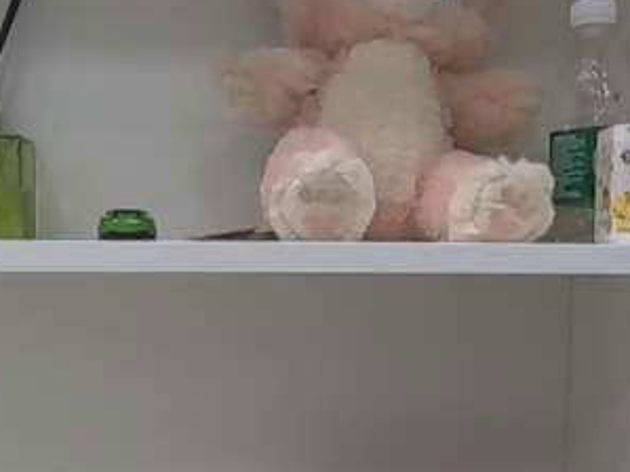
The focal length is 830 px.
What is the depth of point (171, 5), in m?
0.697
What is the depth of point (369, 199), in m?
0.519
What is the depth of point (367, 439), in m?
0.746
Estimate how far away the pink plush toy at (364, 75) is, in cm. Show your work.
Actual span ≈ 22.3 cm
Edge pixels: (226, 75), (521, 75)
Apparent span = 521 − 226 = 295 px
Distance = focal length × actual span / apparent span = 830 × 22.3 / 295 = 62.7 cm
